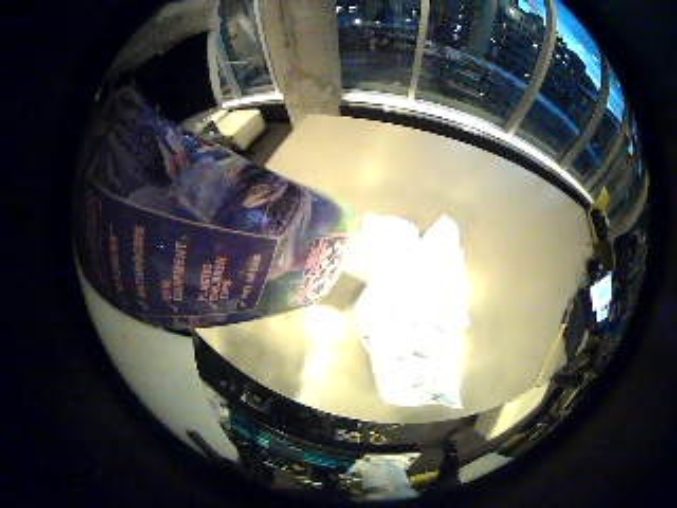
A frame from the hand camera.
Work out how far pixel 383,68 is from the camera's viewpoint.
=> 137.0 centimeters
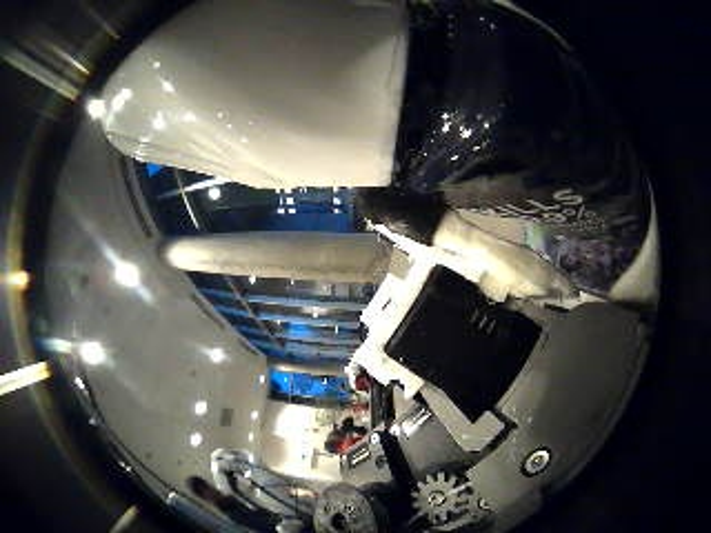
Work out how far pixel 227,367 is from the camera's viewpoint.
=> 346.0 centimeters
